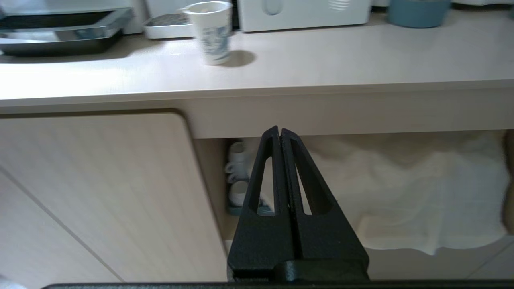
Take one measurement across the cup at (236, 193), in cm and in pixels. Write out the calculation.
Actual size: about 7.7 cm
Edge pixels: (234, 205), (240, 180)
Size in the image = sqrt((240 - 234)^2 + (205 - 180)^2) = 26 px
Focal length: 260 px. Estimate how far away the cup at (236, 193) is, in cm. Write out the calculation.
Depth = focal length * actual size / size in the image = 260 * 7.7 / 26 = 77.0 cm
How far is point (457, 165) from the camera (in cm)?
66.2
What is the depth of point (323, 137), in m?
0.73
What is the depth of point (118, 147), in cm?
48.0
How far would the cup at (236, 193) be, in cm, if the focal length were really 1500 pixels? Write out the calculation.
Depth = focal length * actual size / size in the image = 1500 * 7.7 / 26 = 444.2 cm
